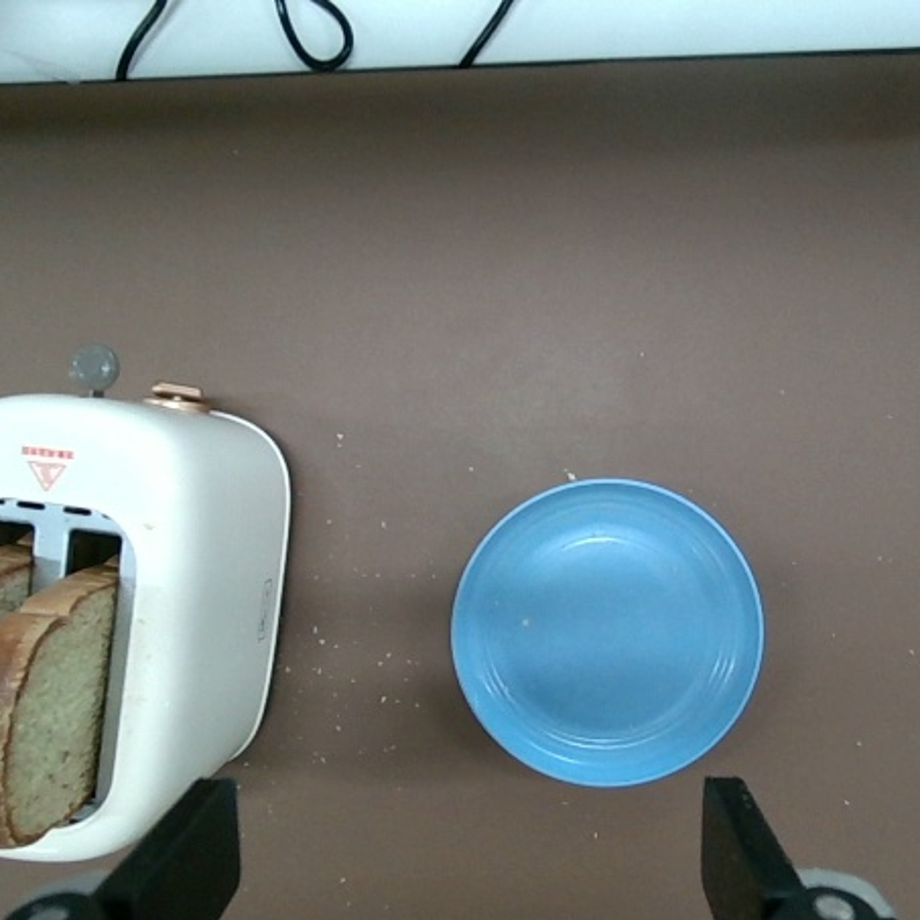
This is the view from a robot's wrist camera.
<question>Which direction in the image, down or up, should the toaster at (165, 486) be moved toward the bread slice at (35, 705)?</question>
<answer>Down.</answer>
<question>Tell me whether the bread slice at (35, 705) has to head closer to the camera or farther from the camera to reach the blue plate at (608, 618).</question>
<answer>Farther.</answer>
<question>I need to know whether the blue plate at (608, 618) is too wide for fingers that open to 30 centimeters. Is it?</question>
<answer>No.</answer>
